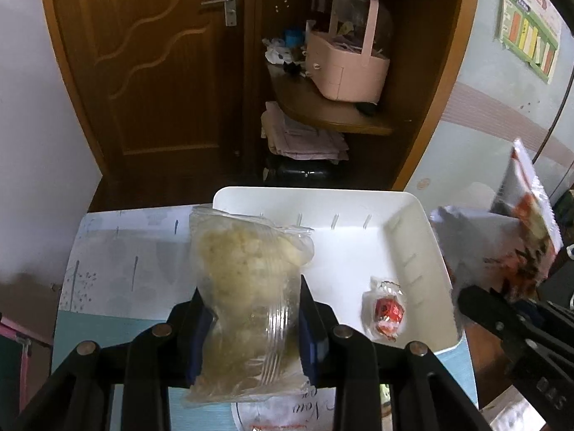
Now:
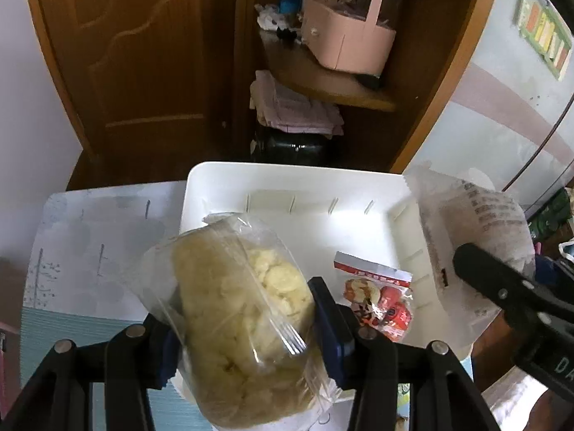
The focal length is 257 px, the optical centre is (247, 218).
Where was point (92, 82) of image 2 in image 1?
[111, 112]
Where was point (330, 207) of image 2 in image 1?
[333, 223]
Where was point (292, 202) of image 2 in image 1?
[300, 219]
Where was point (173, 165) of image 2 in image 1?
[188, 192]
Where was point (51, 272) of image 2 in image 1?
[87, 280]
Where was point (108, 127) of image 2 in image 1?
[126, 155]
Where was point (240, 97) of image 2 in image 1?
[249, 128]
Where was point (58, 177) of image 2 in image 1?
[80, 201]
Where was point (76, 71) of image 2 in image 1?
[95, 100]
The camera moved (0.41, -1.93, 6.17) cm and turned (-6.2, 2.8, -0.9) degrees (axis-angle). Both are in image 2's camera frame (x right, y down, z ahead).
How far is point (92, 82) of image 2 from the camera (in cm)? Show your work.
Match in image 1: (111, 112)
Lens distortion: too large to triangulate
Depth by eye ≈ 89.8 cm
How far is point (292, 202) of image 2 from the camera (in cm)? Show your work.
Match in image 1: (300, 219)
Lens distortion: small
With the camera's turn undone = (300, 219) rotated by (6.2, -2.8, 0.9) degrees = (287, 192)
Shift in y = 192 - 202 = -10 px
Pixels from centre = 192 - 218 = -26 px
Depth = (focal length * move down - pixels from centre * move ahead) / shift = (257 * (-1.93) - (-26) * 6.17) / (-10) = (-496.01 - (-160.42)) / (-10) = -335.59 / (-10) = 33.6 cm
